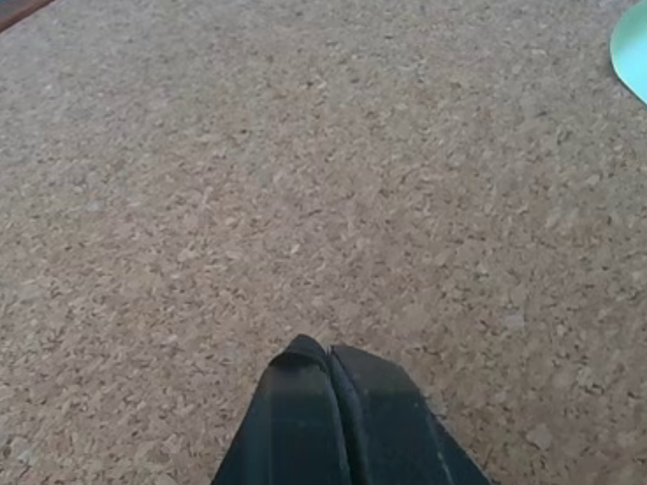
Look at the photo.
the spot at pixel (90, 250) z distance from camera - 14 cm
the spot at pixel (524, 417) depth - 10 cm
which farther the spot at pixel (43, 350) or the spot at pixel (157, 102) - the spot at pixel (157, 102)
the spot at pixel (368, 276) z-depth - 12 cm
farthest of the spot at pixel (577, 480) and the spot at pixel (602, 99) - the spot at pixel (602, 99)
